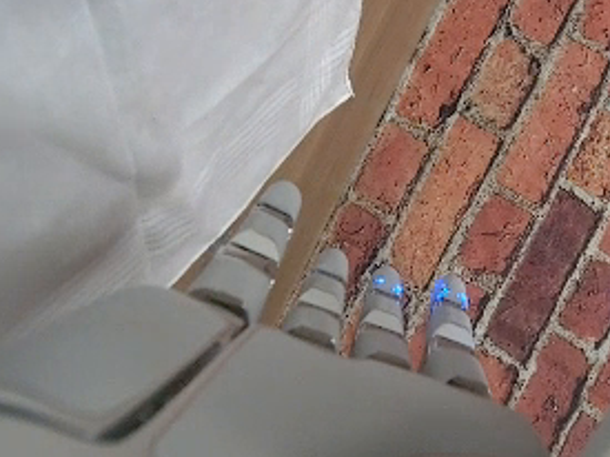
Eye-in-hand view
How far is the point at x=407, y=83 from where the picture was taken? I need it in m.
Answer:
0.552 m
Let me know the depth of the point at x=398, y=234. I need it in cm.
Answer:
54.4 cm
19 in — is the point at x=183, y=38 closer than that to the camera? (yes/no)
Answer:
Yes
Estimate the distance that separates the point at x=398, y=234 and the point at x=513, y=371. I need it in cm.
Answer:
19.3 cm
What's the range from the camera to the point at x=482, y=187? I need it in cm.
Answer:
52.5 cm
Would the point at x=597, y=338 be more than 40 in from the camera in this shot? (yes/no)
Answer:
No
